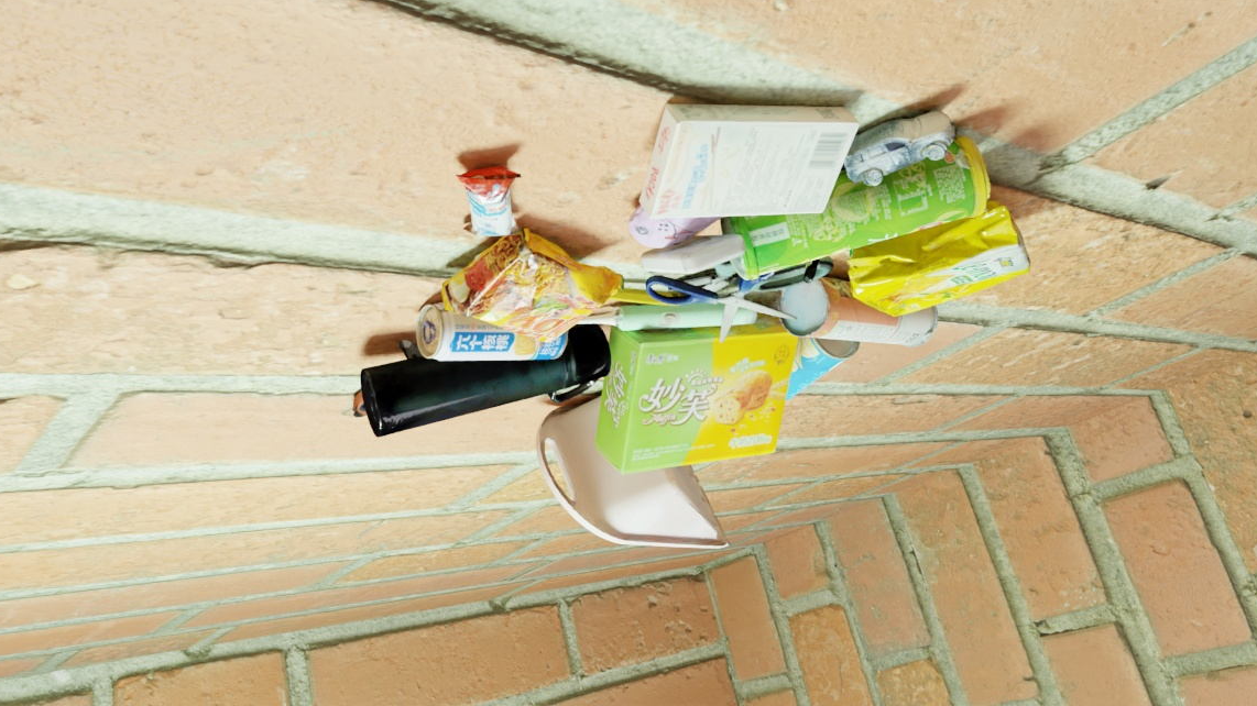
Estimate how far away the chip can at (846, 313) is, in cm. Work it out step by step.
Edge pixels: (776, 305), (937, 320)
Real span across the line of sight ~ 18.4 cm
Apparent span = sqrt((937 - 776)**2 + (320 - 305)**2) = 162 px
Focal length ~ 1010 px
Depth = focal length * real span / apparent span = 1010 * 18.4 / 162 = 114.7 cm
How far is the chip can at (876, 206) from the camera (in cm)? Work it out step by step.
Edge pixels: (734, 262), (988, 182)
Real span across the line of sight ~ 22.8 cm
Apparent span = sqrt((988 - 734)**2 + (262 - 182)**2) = 266 px
Depth = focal length * real span / apparent span = 1010 * 22.8 / 266 = 86.6 cm
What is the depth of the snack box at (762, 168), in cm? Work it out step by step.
Edge pixels: (650, 157), (844, 161)
Real span across the line of sight ~ 14.4 cm
Apparent span = sqrt((844 - 650)**2 + (161 - 157)**2) = 194 px
Depth = focal length * real span / apparent span = 1010 * 14.4 / 194 = 75.0 cm
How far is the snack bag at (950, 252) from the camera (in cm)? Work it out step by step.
Edge pixels: (851, 293), (1019, 233)
Real span across the line of sight ~ 17.7 cm
Apparent span = sqrt((1019 - 851)**2 + (293 - 233)**2) = 178 px
Depth = focal length * real span / apparent span = 1010 * 17.7 / 178 = 100.4 cm
